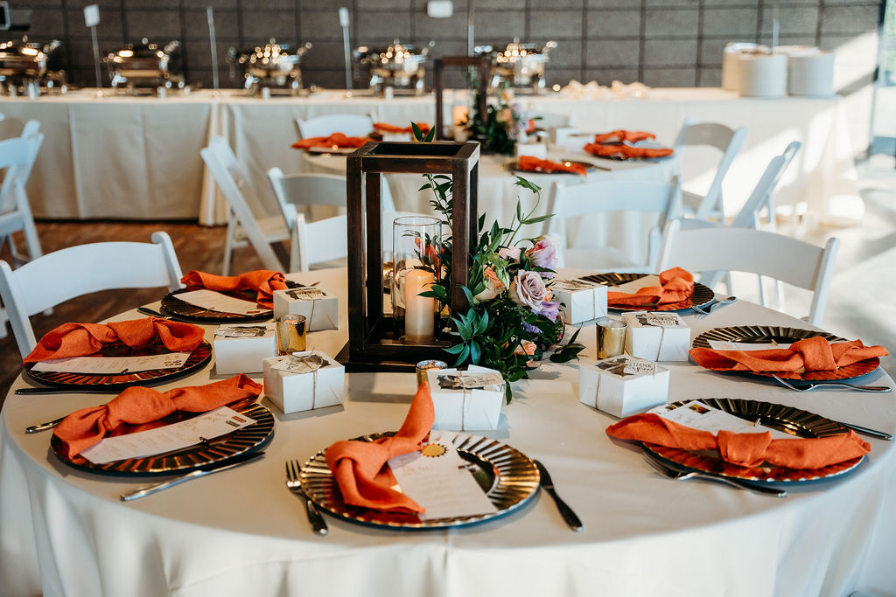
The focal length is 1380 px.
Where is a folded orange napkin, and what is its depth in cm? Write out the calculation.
Location: (743, 443)
Endpoints: (606, 429), (870, 450)
Size in the image = √((870 - 606)² + (450 - 429)²) = 265 px
Physical size ≈ 36.4 cm
Depth = focal length × physical size / size in the image = 1380 × 36.4 / 265 = 189.6 cm
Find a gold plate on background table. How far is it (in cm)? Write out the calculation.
Location: (487, 473)
Endpoints: (310, 497), (537, 476)
Size in the image = √((537 - 310)² + (497 - 476)²) = 228 px
Physical size ≈ 30.7 cm
Depth = focal length × physical size / size in the image = 1380 × 30.7 / 228 = 185.8 cm
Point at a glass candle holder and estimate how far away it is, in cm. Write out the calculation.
Location: (415, 277)
Endpoints: (413, 343), (416, 216)
Size in the image = √((416 - 413)² + (343 - 216)²) = 127 px
Physical size ≈ 20.7 cm
Depth = focal length × physical size / size in the image = 1380 × 20.7 / 127 = 224.9 cm
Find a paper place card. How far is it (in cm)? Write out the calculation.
Location: (166, 437)
Endpoints: (80, 454), (253, 419)
Size in the image = √((253 - 80)² + (454 - 419)²) = 177 px
Physical size ≈ 25.2 cm
Depth = focal length × physical size / size in the image = 1380 × 25.2 / 177 = 196.5 cm
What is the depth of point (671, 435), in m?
1.952
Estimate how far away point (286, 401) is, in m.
2.097
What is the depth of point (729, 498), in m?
1.836
